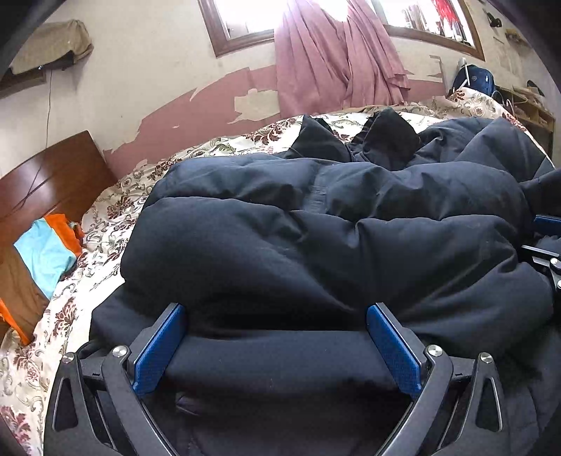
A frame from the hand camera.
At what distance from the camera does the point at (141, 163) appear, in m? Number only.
1.035
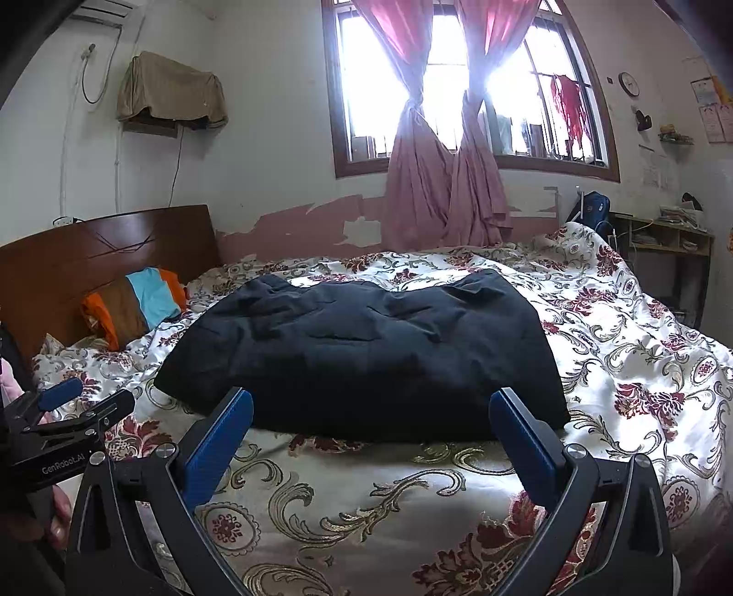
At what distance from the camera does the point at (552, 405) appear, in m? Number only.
0.237
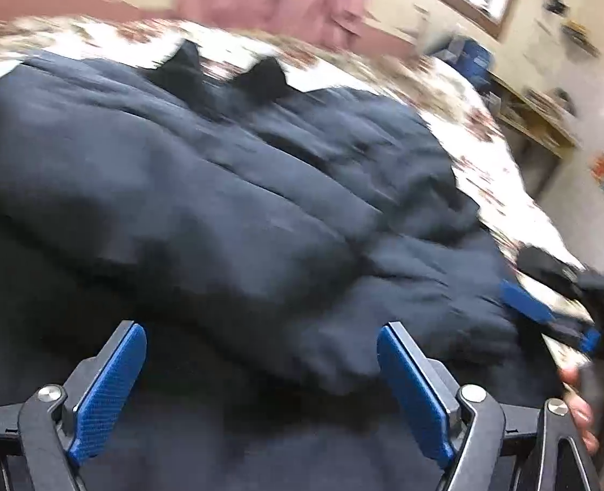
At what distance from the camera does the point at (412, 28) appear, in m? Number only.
1.183
